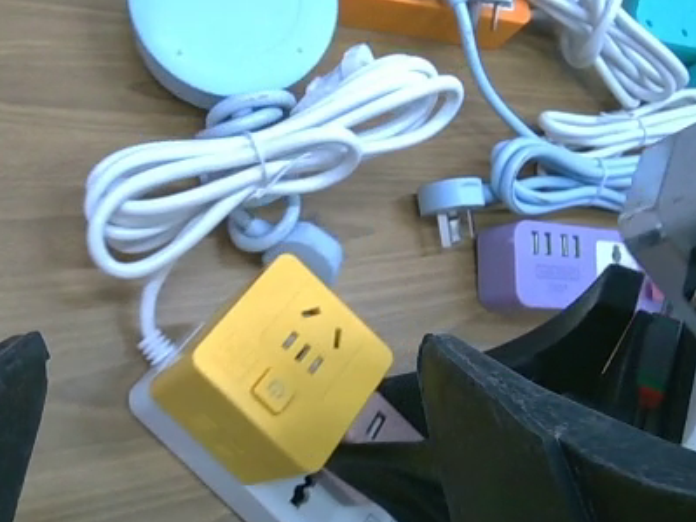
Operator: A speaker who always confuses left and right asks for 'the left one' of the yellow cube adapter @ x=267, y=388 and the purple power strip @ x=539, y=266 in this picture. Which do they actually want, the yellow cube adapter or the purple power strip?
Robot: the purple power strip
Operator: A laser rangefinder at the camera fires one pulse that strikes both the yellow cube adapter and the purple power strip. Does the reflection off the yellow cube adapter come back earlier?
Robot: yes
Operator: To drag the purple power strip away from the centre of the photo, which way should it be pulled, left or right?
Robot: right
Operator: If someone viewed this photo upside down, would the yellow cube adapter look higher than the purple power strip to them?
Robot: yes
Operator: Going from the bottom of the image toward the top, which do you get to later: the yellow cube adapter or the purple power strip?
Robot: the purple power strip
